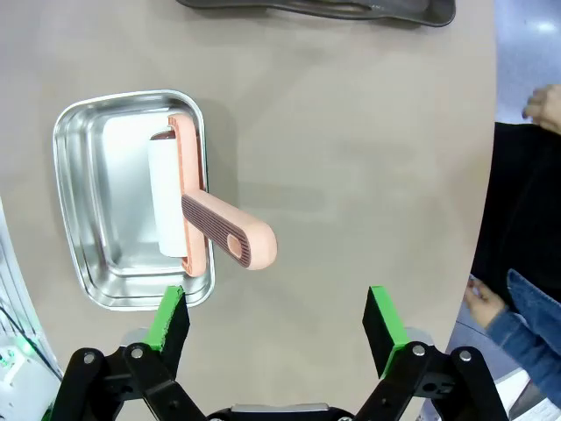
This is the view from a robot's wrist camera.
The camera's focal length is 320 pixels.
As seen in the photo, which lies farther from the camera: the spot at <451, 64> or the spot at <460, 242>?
the spot at <460, 242>

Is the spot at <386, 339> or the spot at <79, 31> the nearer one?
That's the spot at <386, 339>.

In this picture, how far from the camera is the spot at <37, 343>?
That's 457 mm.

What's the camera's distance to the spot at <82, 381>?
Its depth is about 74 mm.

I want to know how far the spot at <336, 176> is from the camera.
Its depth is about 317 mm.

